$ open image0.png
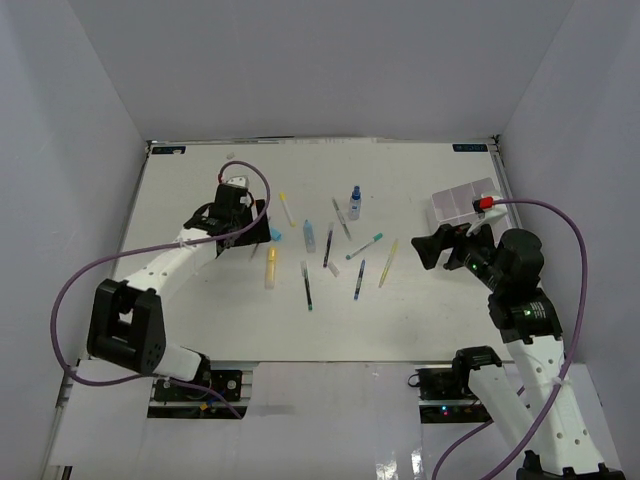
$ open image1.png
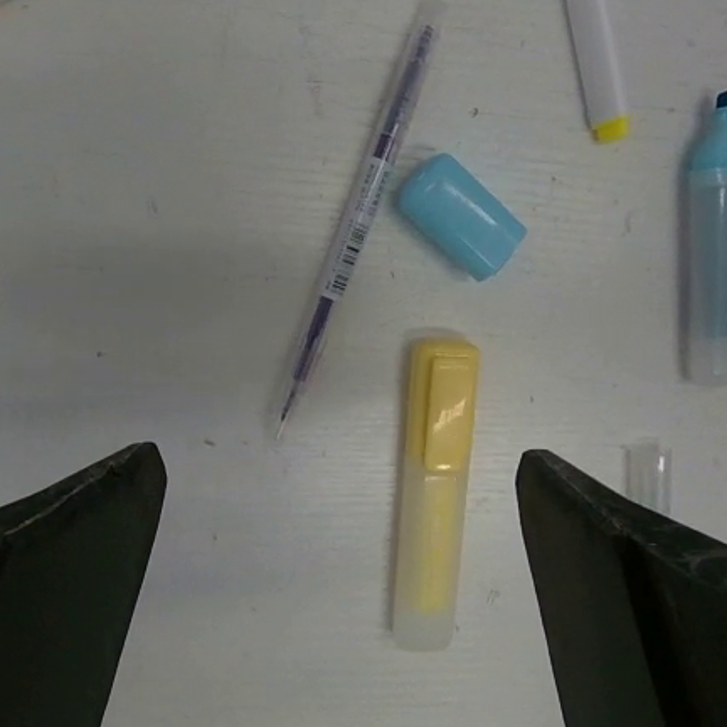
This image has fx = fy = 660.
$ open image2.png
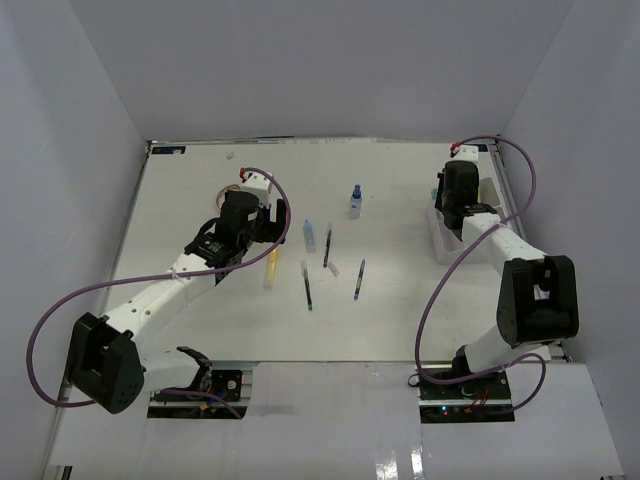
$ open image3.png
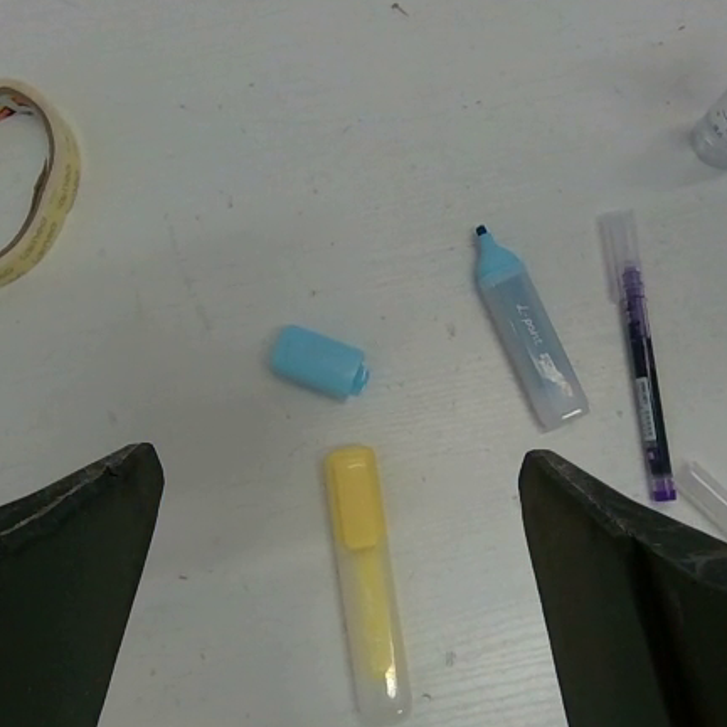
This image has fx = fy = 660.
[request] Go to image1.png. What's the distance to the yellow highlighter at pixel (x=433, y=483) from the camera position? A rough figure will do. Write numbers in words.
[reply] Two hundred thirty-three millimetres.
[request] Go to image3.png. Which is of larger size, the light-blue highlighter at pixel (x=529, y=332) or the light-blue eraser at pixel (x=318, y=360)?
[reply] The light-blue highlighter.
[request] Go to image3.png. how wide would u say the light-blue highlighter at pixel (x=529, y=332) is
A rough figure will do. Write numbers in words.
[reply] Twenty-five millimetres.
